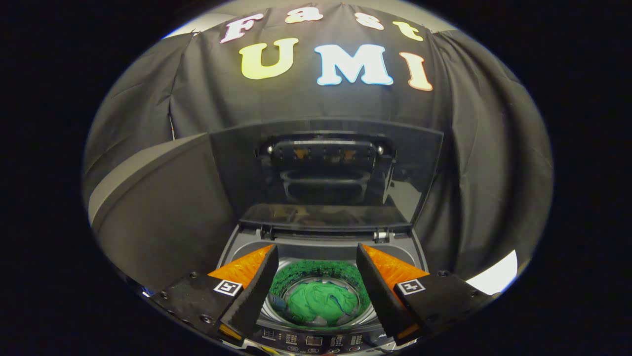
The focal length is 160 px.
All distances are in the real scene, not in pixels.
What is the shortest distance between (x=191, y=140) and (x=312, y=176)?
0.738 ft

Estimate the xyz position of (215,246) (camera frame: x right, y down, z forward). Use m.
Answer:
(-0.211, 0.141, 0.252)

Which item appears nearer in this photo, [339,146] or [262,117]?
[339,146]

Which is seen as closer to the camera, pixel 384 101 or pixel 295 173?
pixel 295 173

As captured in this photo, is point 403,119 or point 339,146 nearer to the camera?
point 339,146

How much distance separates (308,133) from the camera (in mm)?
208

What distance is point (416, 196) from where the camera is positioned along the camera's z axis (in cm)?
25.7

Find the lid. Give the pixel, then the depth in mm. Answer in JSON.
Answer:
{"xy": [326, 168], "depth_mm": 232}

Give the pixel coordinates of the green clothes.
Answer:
(321, 301)

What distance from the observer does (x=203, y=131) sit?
70.0 centimetres

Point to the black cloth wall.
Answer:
(474, 163)

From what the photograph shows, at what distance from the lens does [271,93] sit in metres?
0.646

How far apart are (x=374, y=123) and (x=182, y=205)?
1.048 feet

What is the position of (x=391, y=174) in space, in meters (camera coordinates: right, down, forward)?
(0.111, -0.018, 0.236)

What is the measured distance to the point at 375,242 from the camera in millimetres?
275

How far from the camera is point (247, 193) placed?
0.291 metres

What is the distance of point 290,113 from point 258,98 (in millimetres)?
196

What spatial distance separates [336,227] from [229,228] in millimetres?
236

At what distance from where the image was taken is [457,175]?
1.923 feet

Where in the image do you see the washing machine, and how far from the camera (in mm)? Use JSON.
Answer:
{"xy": [319, 246], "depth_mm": 234}

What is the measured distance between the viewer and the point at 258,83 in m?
0.615
